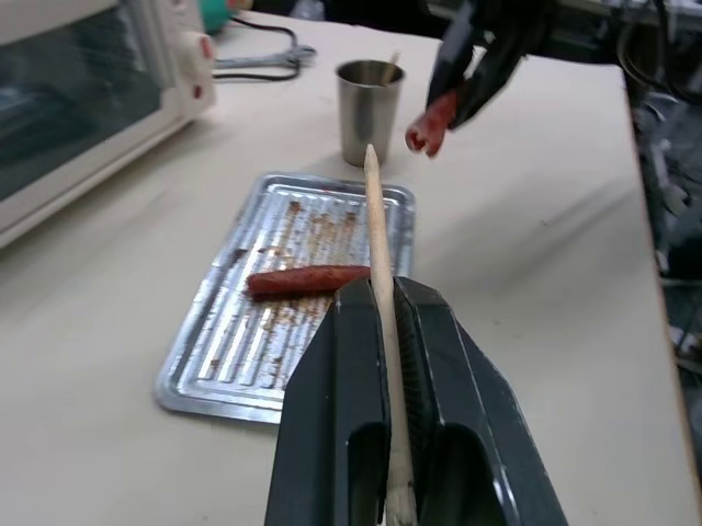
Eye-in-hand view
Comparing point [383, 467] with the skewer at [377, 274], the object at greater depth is the skewer at [377, 274].
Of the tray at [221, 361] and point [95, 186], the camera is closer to the tray at [221, 361].
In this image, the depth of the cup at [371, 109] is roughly 37.0 centimetres.
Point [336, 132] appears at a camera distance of 47.2 centimetres.
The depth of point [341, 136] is 41.3 centimetres.
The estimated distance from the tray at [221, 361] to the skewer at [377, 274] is 18.2 centimetres.
